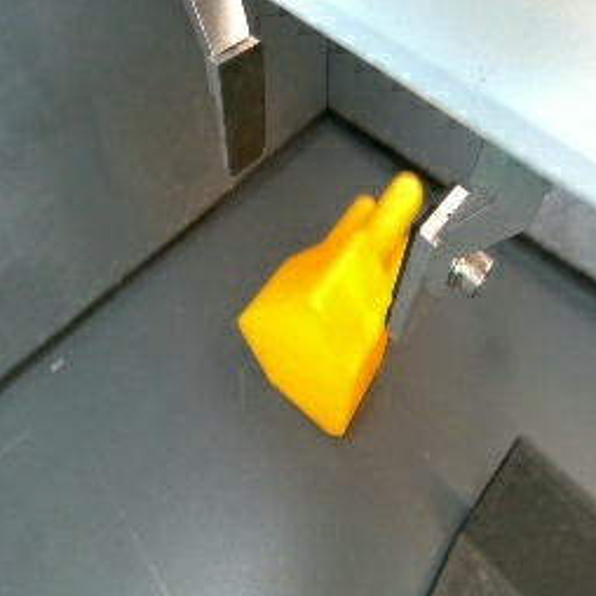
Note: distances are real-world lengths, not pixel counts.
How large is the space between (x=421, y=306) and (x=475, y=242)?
0.096 feet

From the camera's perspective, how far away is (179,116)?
24.1 cm

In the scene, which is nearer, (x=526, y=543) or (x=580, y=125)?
(x=580, y=125)

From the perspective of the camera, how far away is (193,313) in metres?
0.223

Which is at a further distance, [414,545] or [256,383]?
[256,383]

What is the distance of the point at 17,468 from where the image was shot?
180mm

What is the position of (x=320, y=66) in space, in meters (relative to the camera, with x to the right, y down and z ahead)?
(0.018, -0.142, 0.302)

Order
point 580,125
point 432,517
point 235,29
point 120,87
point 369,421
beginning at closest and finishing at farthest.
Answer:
point 580,125 < point 235,29 < point 432,517 < point 369,421 < point 120,87

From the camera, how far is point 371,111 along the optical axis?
0.288m

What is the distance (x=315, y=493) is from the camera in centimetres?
17.4

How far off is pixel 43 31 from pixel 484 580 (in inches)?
11.80

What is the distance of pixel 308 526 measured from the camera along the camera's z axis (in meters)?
0.168

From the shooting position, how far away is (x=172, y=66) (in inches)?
9.36

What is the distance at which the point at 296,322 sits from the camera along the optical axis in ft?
0.500

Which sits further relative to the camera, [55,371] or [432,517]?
[55,371]

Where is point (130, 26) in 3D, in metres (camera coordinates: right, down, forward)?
(-0.104, -0.126, 0.224)

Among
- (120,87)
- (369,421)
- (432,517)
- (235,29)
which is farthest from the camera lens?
(120,87)

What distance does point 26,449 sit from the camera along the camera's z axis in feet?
0.604

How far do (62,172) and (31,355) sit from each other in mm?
80

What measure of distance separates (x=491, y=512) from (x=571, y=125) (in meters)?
0.134

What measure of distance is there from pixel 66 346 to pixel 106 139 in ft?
0.314

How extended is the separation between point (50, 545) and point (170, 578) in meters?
0.058

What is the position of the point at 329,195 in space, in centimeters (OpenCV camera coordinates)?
(2.3, -5.6, 27.0)
